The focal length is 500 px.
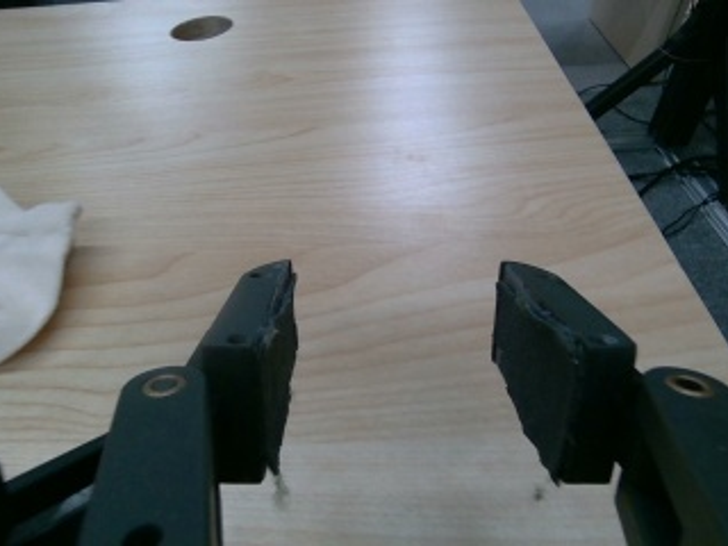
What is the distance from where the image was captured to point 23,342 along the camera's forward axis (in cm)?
17.8

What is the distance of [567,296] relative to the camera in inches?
3.35

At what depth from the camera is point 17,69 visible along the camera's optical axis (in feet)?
1.18

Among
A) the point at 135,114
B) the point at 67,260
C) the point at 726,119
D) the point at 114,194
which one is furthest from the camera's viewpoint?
the point at 726,119

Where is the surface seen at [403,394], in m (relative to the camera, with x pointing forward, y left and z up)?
(0.161, -0.013, -0.039)

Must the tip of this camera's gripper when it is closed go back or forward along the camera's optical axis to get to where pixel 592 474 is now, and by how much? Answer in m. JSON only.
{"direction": "back", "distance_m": 0.037}

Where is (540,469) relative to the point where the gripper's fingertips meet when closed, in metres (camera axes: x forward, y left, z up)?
(0.029, -0.043, -0.050)

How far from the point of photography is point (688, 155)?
1.22 m

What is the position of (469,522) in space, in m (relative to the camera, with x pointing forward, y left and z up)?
(0.133, -0.028, -0.067)

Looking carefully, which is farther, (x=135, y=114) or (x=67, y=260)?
(x=135, y=114)

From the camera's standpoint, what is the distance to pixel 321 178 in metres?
0.24

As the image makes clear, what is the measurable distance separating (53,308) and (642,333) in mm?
212

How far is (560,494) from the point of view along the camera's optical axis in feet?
0.45

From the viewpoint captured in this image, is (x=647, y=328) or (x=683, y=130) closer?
(x=647, y=328)

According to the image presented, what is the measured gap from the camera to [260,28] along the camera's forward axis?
381mm

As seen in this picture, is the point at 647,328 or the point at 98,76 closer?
the point at 647,328

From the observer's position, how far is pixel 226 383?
0.235 feet

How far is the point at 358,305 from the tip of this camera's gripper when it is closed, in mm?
75

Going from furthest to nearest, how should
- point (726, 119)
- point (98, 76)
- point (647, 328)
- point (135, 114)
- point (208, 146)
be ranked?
point (726, 119) > point (98, 76) > point (135, 114) > point (208, 146) > point (647, 328)

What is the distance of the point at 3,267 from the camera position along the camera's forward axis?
0.626 ft

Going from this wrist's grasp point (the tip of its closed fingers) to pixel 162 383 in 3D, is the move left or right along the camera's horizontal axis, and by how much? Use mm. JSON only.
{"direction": "left", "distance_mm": 35}

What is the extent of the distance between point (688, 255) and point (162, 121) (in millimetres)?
1090

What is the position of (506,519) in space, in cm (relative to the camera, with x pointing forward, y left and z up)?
(13.3, -3.8, -6.7)

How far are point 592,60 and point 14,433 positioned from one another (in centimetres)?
179.4

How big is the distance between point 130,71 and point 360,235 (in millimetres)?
242

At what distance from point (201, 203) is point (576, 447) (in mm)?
203

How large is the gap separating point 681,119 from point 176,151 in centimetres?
131.6
